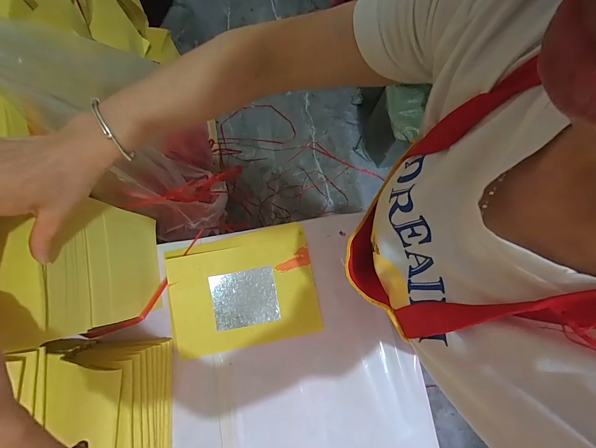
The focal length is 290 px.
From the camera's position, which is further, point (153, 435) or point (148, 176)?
point (148, 176)

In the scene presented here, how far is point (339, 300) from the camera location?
488 mm

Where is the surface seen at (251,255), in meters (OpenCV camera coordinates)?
(-0.078, 0.053, 0.488)

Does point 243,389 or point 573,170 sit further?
point 243,389

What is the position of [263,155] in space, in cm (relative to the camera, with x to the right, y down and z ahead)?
(-17.5, -34.8, 148.4)

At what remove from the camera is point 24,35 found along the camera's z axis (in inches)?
13.41

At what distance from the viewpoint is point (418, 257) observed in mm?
246

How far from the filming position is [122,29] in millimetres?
647

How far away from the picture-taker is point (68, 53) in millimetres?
385

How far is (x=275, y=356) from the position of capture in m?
0.471

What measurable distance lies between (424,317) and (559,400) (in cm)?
8.9

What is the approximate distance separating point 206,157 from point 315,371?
1.829 ft

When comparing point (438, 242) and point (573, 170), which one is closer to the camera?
point (573, 170)

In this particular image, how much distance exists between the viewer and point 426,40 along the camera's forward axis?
0.209 m

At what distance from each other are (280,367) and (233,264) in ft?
0.594

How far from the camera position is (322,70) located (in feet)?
0.893

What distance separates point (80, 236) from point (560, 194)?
1.395ft

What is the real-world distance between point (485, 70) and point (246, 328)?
438 mm

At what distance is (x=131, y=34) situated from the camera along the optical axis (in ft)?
2.193

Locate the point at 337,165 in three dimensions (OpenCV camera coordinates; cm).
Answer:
(20.1, -29.9, 148.1)

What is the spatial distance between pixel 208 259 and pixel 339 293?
0.225 m

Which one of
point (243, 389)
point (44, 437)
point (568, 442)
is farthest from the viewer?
point (243, 389)

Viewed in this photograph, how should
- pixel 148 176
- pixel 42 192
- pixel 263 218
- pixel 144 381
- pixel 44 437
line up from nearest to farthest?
pixel 44 437, pixel 42 192, pixel 144 381, pixel 148 176, pixel 263 218
